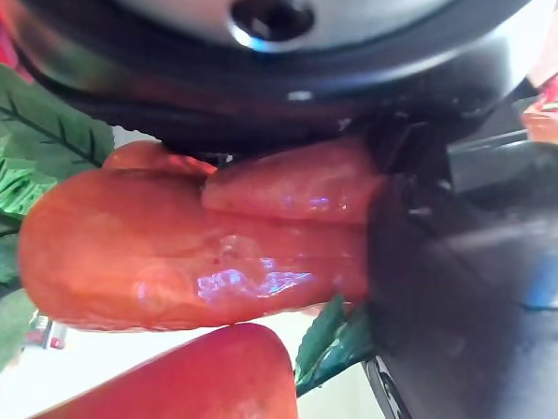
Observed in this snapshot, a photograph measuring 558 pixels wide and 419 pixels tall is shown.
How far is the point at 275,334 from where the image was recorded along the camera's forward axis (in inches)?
2.73

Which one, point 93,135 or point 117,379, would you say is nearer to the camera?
point 117,379

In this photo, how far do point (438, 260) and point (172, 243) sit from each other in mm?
55

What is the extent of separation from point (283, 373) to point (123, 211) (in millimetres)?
53

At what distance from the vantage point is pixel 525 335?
41mm

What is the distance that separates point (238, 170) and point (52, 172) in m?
0.075

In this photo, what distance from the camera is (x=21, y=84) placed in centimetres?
8.6

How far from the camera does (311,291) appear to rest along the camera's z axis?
65mm

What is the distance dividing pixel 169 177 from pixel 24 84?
2.34 inches

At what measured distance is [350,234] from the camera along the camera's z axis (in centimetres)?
6.4

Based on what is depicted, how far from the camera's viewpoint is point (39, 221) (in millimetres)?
66

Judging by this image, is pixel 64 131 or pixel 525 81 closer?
pixel 525 81

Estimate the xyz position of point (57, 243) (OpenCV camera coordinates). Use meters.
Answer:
(-0.050, 0.008, 0.064)

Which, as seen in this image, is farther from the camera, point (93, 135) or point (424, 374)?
point (93, 135)

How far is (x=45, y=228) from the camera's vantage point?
0.213ft

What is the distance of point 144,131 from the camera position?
0.063m

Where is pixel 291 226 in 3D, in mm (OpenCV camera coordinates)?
(3, 4, 65)

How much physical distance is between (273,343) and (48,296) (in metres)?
0.053

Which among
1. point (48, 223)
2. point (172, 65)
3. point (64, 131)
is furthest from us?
point (64, 131)

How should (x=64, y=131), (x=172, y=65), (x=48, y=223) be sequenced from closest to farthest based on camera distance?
(x=172, y=65), (x=48, y=223), (x=64, y=131)

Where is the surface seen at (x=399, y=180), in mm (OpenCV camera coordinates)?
(24, -6, 55)

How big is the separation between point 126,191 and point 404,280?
0.066 meters

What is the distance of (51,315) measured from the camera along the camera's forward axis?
0.218ft
